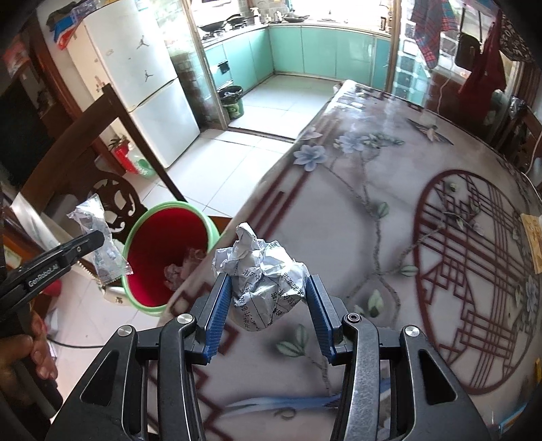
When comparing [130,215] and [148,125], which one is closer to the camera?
[130,215]

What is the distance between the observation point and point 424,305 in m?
0.19

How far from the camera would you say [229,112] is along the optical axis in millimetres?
1698

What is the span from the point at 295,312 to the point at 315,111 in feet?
6.21

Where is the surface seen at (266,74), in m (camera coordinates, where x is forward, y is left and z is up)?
(2.169, 0.012, 1.895)

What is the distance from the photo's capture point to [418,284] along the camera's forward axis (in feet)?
0.68

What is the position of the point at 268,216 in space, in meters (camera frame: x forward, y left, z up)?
(0.288, -0.002, 0.008)

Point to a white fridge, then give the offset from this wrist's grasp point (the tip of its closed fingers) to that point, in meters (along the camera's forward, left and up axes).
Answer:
(136, 78), offset (0.785, 0.867, 0.984)

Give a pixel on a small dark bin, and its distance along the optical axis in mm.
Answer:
(232, 102), 1612 mm

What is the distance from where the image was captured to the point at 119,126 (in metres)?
1.25

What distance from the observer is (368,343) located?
0.06 meters

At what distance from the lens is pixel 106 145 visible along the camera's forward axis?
54.17 inches

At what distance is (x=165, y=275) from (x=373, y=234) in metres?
0.52

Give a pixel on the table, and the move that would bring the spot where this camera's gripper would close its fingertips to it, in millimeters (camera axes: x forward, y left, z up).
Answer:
(390, 210), offset (136, -177, 54)

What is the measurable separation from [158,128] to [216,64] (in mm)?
850

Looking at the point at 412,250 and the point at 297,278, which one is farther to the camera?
the point at 412,250

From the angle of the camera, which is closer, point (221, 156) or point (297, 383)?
point (297, 383)

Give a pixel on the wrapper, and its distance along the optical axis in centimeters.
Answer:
[102,251], 18.2 centimeters

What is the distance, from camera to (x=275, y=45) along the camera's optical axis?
1891 millimetres

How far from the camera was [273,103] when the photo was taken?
6.056 feet

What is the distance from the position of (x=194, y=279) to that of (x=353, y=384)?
0.25 meters
